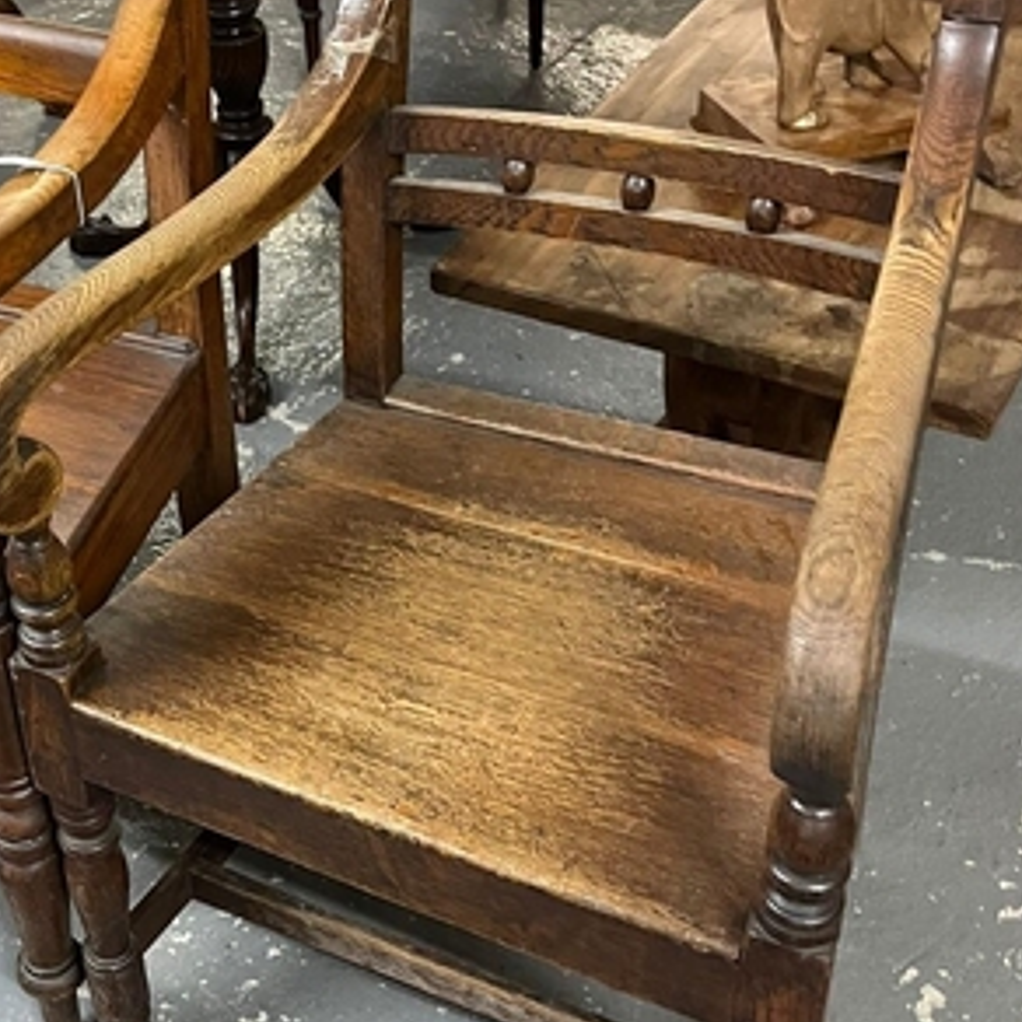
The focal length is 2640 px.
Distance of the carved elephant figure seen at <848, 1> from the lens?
2.13 m

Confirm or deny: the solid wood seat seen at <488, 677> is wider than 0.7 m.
no

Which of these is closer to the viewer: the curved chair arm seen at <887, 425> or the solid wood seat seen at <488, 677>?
the curved chair arm

